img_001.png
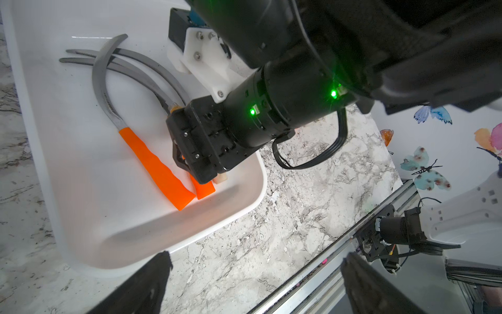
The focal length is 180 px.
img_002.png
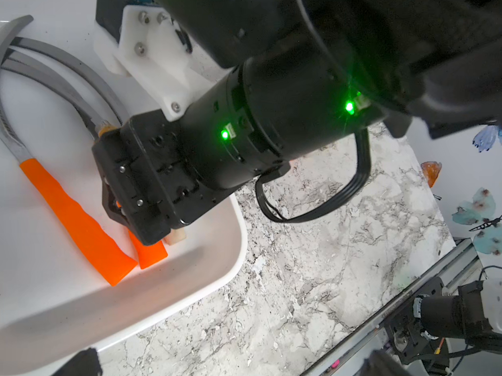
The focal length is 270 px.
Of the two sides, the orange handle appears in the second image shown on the left.
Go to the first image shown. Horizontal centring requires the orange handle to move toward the right.
